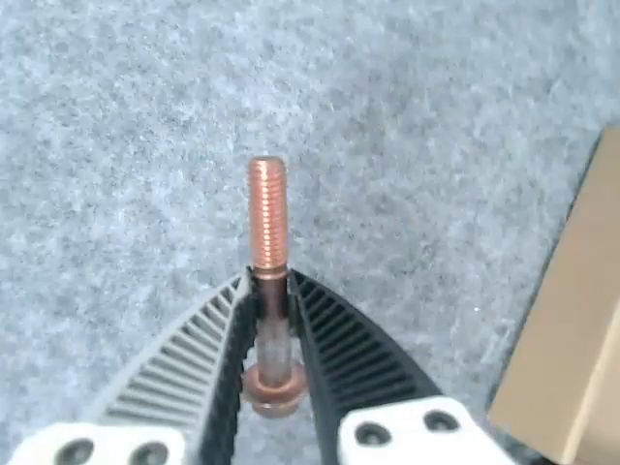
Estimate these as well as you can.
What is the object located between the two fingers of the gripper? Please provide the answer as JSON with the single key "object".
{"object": "bolt"}

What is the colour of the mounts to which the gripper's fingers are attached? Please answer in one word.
White

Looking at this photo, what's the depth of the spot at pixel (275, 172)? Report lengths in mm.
114

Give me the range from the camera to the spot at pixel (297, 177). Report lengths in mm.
180

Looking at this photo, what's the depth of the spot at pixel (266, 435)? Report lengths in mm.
178

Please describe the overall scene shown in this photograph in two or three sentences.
A gripper with two dark, ribbed fingers mounted on white parts is holding a copper-coloured bolt with its threaded end pointing towards the top of the picture. Beneath it is a mottled, grey-blue, felt-like surface. Part of a brown, cardboard-like object is visible at the right edge.

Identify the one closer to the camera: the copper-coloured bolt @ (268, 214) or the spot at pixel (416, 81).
copper-coloured bolt @ (268, 214)

